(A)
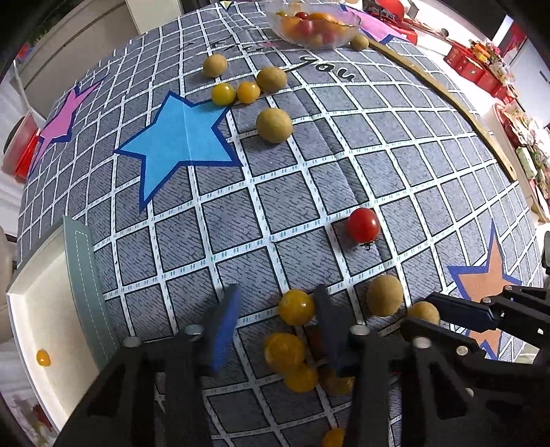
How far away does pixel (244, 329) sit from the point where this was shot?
~121 mm

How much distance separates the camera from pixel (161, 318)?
~121 mm

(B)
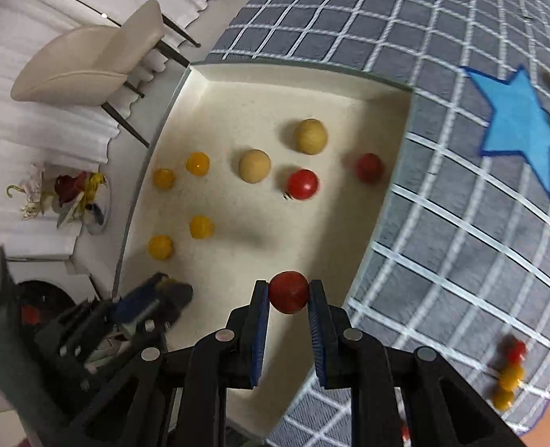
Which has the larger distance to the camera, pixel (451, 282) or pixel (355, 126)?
pixel (355, 126)

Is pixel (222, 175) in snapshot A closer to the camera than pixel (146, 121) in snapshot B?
yes

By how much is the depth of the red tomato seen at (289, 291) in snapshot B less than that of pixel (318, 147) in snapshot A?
42 mm

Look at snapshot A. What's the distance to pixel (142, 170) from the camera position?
~147 mm

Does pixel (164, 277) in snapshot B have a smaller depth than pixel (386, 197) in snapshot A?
no

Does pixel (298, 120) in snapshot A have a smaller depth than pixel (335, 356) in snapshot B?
no

